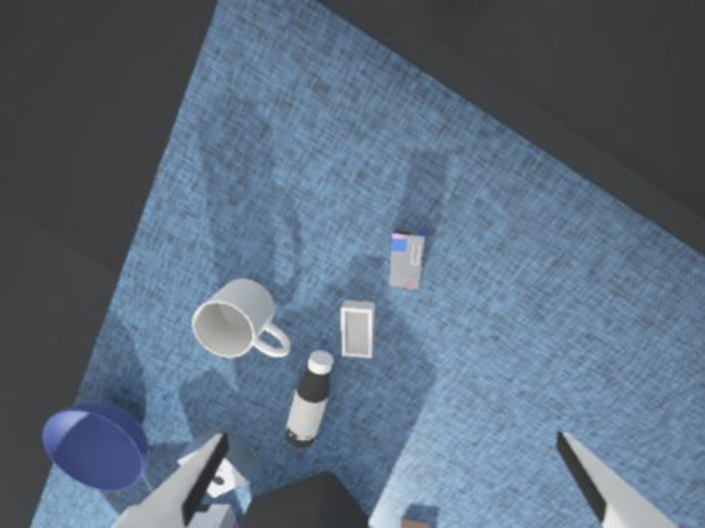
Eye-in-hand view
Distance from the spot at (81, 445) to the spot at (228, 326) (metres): 0.34
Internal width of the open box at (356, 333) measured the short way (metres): 0.03
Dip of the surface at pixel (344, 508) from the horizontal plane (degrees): 90
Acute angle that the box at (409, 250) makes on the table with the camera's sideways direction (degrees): 88
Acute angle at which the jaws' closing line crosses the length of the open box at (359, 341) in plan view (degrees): 89
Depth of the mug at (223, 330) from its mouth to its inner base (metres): 0.06
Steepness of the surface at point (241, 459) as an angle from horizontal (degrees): 90
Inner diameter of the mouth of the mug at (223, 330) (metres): 0.07
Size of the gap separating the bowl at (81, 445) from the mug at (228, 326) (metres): 0.21
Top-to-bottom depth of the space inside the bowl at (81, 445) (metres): 0.05
